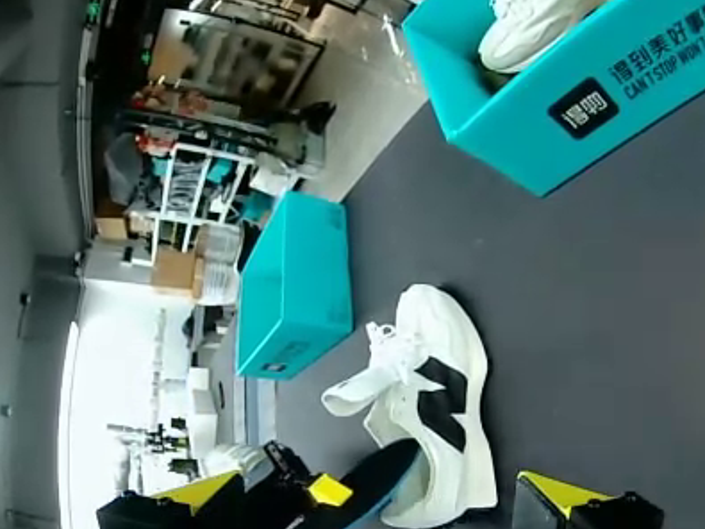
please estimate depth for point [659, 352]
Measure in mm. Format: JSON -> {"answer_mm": 223}
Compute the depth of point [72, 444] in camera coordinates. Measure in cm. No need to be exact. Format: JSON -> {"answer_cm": 329}
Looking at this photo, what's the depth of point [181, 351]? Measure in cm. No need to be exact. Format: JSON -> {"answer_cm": 432}
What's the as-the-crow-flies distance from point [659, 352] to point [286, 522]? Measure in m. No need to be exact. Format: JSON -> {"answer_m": 0.43}
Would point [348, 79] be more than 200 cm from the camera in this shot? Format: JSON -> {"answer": true}
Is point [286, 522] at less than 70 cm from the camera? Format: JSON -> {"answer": true}
